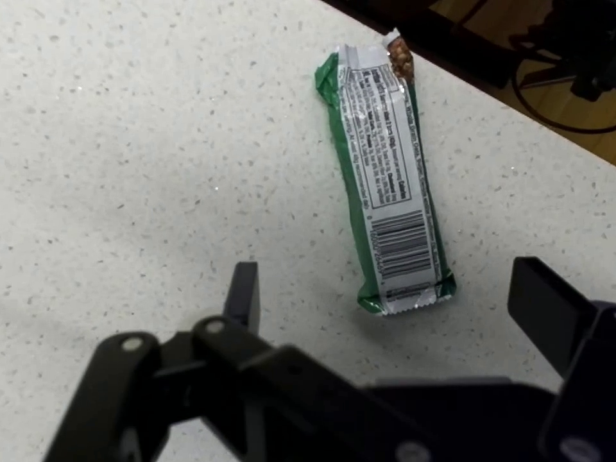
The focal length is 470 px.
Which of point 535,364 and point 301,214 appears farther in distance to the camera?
point 535,364

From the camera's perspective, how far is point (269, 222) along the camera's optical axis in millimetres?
245

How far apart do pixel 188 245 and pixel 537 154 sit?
186 millimetres

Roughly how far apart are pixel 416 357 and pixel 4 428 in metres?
0.241

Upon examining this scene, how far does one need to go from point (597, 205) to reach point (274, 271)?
17.5 cm

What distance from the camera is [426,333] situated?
0.267 m

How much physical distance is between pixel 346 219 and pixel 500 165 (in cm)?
8.4

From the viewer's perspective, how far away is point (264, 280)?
0.831 feet

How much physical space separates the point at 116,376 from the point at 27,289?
18.6cm

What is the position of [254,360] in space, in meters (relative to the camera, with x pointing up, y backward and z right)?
(-0.027, -0.096, -0.011)

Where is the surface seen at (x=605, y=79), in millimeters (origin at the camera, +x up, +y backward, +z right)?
(111, -352, 218)

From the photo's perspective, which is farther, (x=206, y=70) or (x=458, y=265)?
(x=458, y=265)

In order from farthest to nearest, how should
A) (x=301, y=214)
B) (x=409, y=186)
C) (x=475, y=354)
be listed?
(x=475, y=354), (x=301, y=214), (x=409, y=186)

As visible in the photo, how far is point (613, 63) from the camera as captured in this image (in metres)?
0.342

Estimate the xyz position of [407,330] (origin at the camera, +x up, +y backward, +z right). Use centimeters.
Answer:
(-5.6, -26.6, 5.6)

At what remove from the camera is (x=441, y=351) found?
27.0 cm

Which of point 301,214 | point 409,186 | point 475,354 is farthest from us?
point 475,354

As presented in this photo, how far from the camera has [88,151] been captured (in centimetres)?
23.1

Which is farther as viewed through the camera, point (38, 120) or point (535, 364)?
point (535, 364)

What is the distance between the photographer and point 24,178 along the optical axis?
232 millimetres

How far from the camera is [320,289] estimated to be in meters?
0.256

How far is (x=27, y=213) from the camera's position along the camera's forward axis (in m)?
0.237

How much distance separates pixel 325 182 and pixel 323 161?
0.011 m
